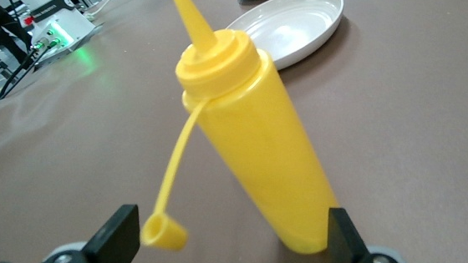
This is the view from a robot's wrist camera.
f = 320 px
The gripper's remaining advance to be level with the cream plate @ (285,27) is 0.327 metres.
Taken left-right from the claw, the bottle @ (256,144) is located 0.010 metres to the right.
The cream plate @ (285,27) is positioned to the gripper's right.
